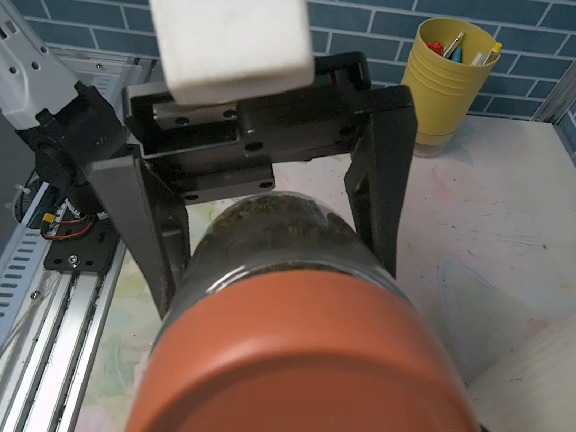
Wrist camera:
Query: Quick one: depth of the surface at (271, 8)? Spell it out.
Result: Seven centimetres.
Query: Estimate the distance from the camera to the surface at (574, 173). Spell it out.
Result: Sixty-three centimetres.
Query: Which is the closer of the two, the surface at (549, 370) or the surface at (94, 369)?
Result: The surface at (549, 370).
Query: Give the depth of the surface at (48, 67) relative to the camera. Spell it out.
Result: Thirty-four centimetres.
